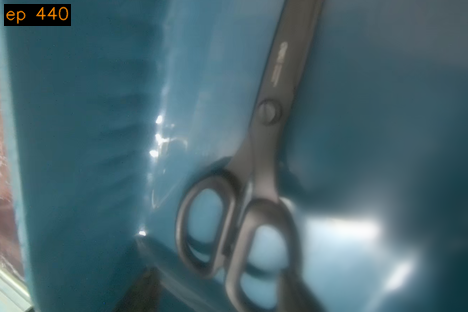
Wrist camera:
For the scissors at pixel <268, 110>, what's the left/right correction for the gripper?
Right by 0.021 meters.
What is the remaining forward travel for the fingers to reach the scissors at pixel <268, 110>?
0.032 meters.
